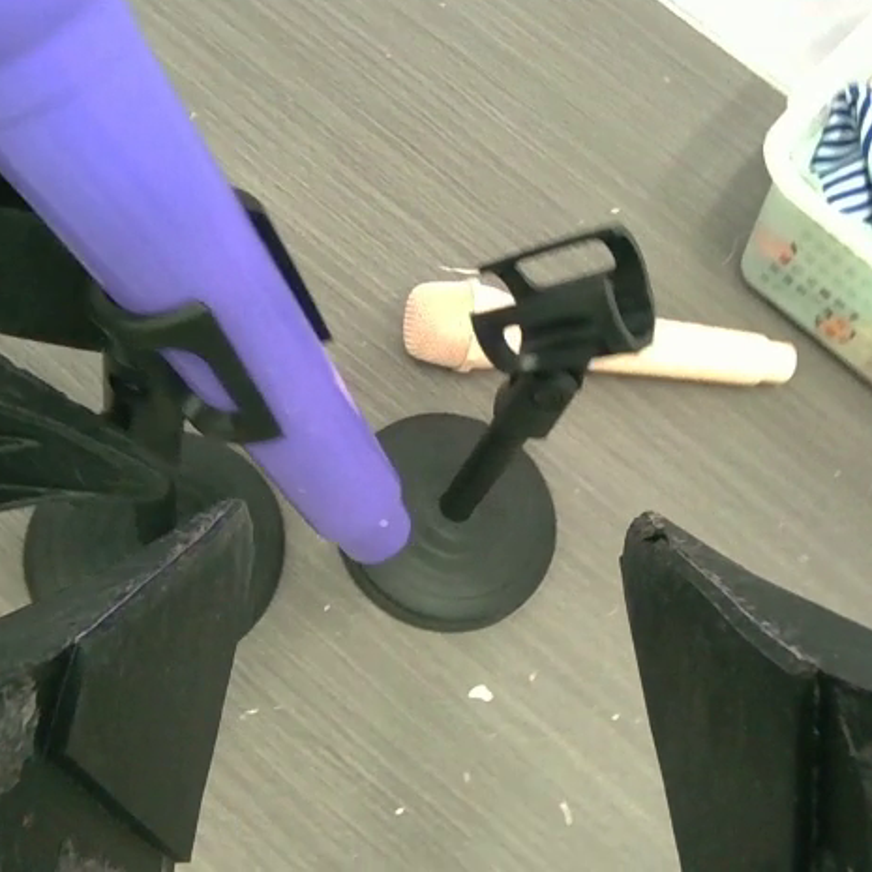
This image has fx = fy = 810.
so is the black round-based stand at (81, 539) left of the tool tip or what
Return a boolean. True
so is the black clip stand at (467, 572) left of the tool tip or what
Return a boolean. False
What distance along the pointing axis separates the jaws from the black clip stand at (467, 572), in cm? 11 cm.
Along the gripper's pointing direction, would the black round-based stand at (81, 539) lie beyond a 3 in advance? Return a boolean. True
